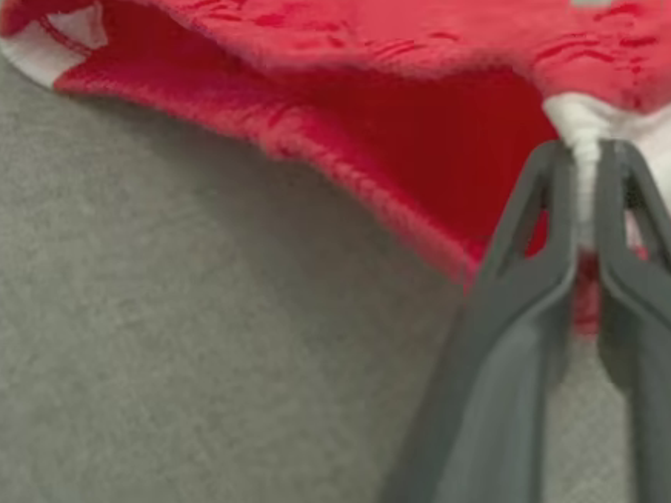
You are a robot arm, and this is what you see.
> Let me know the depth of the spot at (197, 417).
171 millimeters
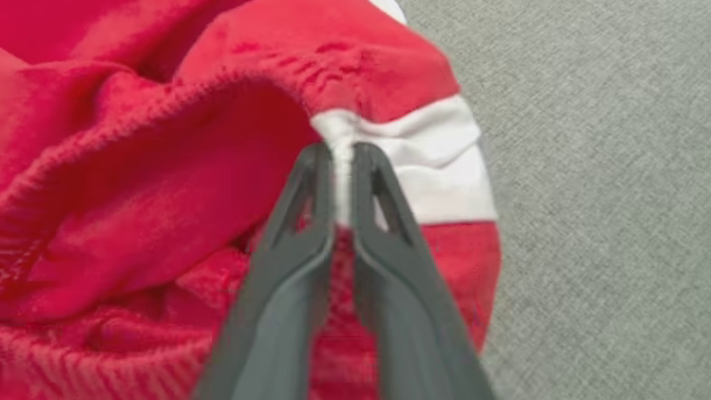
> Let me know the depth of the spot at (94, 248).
120 millimeters
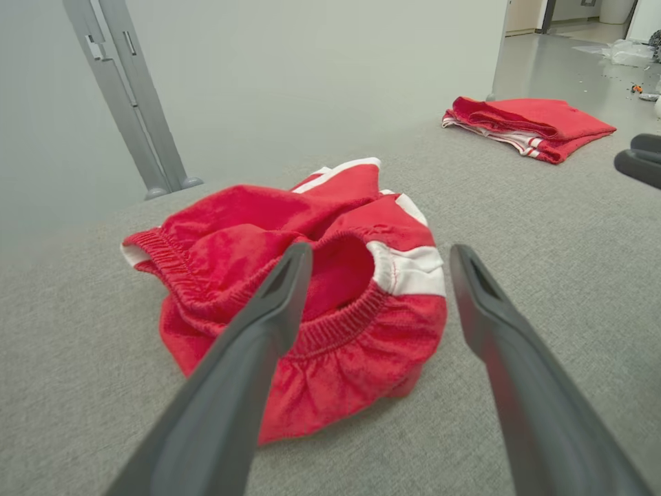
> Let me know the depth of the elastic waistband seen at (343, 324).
146 millimeters
